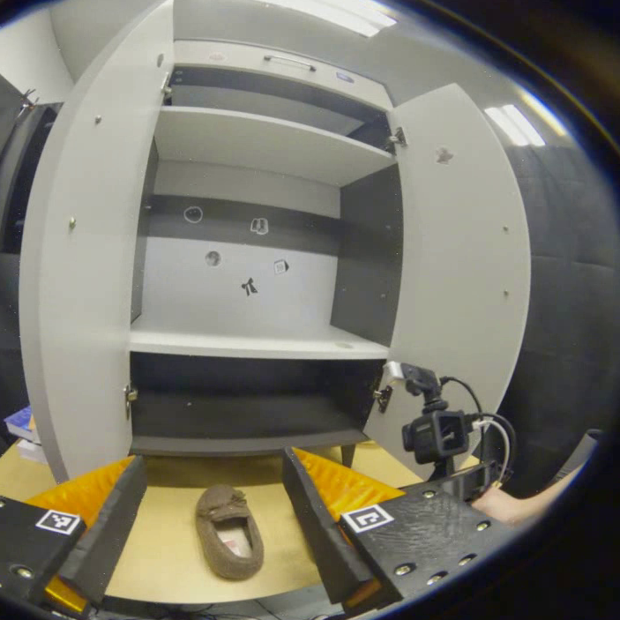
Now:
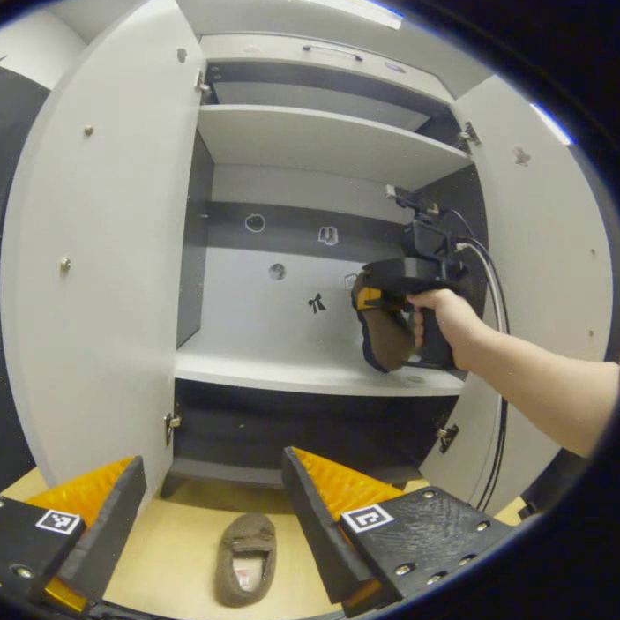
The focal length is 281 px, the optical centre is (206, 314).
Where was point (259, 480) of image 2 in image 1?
[214, 449]
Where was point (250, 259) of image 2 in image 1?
[188, 247]
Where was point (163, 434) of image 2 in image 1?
[124, 406]
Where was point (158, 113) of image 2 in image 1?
[135, 111]
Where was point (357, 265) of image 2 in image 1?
[285, 251]
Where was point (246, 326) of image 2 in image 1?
[184, 309]
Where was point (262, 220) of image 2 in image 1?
[200, 212]
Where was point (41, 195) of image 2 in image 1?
[66, 166]
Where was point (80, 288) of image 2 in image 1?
[78, 249]
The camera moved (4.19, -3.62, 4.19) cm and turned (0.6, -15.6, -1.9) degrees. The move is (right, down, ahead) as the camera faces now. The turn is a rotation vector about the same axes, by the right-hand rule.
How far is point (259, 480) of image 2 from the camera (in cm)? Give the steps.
Same point in image 1: (214, 449)
Lens distortion: too large to triangulate
Depth: about 39.1 cm
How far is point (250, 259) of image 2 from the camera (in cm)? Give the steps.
Same point in image 1: (188, 247)
Lens distortion: too large to triangulate
Depth: about 58.4 cm
